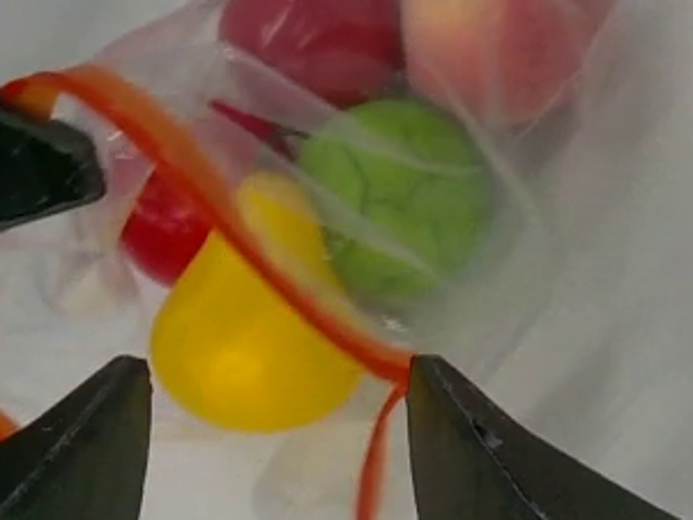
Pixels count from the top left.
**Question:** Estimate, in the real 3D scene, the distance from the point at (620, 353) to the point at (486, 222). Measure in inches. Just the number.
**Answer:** 2.6

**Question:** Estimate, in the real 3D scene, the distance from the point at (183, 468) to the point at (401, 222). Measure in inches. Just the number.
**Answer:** 6.2

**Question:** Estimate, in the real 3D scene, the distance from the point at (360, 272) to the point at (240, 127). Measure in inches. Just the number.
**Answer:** 2.7

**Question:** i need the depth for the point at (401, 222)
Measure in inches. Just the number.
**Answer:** 12.1

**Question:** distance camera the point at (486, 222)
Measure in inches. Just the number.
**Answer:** 13.0

